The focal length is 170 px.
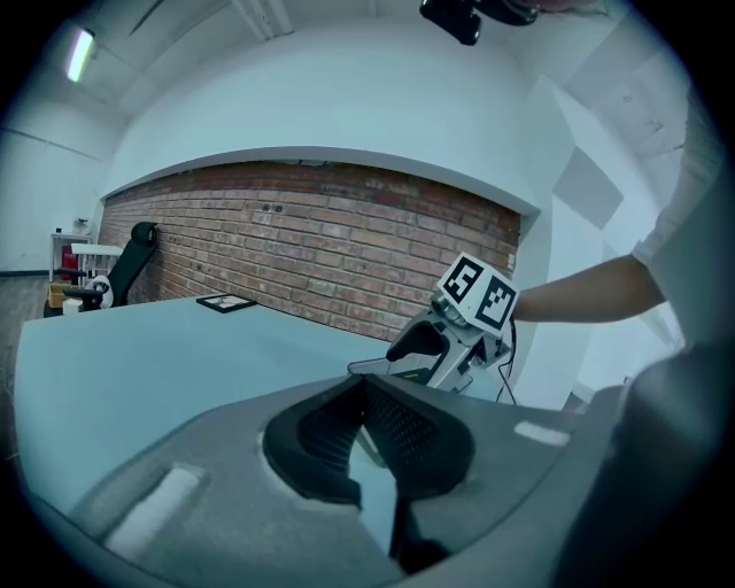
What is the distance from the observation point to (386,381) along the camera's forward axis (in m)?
0.097

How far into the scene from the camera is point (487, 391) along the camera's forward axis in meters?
0.417

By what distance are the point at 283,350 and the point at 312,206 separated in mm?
571

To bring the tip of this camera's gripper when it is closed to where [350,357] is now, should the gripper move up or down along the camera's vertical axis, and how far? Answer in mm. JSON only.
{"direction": "down", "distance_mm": 138}

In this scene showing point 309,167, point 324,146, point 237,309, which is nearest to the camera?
point 324,146

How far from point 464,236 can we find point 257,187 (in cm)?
95.6

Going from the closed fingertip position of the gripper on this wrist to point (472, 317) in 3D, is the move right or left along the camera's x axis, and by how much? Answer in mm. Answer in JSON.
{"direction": "right", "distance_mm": 106}

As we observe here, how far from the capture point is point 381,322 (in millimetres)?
676

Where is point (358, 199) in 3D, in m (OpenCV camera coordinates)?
(-0.025, -0.373, 0.650)

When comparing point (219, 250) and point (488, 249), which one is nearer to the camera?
point (488, 249)

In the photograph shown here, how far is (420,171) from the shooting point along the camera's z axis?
1.811ft

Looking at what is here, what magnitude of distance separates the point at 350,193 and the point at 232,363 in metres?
0.692

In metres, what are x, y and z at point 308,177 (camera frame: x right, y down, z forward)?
(-0.248, -0.500, 0.659)

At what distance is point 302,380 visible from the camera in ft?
1.072

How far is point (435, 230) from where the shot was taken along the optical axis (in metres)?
0.635

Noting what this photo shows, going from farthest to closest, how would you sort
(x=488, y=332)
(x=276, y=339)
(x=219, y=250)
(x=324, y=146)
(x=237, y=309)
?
1. (x=219, y=250)
2. (x=237, y=309)
3. (x=324, y=146)
4. (x=276, y=339)
5. (x=488, y=332)

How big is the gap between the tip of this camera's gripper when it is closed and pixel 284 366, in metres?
0.330

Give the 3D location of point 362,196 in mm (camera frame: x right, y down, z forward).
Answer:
(-11, -382, 648)

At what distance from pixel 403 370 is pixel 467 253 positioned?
21.63 inches

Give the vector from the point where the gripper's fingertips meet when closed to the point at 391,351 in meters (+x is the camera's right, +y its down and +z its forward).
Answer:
(0.035, 0.047, 0.166)

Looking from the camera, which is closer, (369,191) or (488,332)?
(488,332)

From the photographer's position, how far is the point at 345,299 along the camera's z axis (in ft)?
2.234

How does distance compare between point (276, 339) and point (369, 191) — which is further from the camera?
point (369, 191)

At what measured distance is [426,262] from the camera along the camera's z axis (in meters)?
0.647

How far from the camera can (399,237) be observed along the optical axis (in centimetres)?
64.9

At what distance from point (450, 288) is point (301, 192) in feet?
2.404

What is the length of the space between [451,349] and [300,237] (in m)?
0.682
